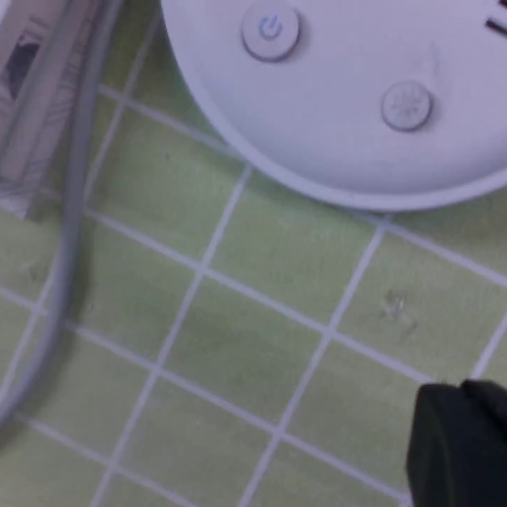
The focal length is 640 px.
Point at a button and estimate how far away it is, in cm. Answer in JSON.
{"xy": [270, 25], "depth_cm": 17.3}
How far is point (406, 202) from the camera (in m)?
0.182
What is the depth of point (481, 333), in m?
0.210
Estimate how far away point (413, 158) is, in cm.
17.7
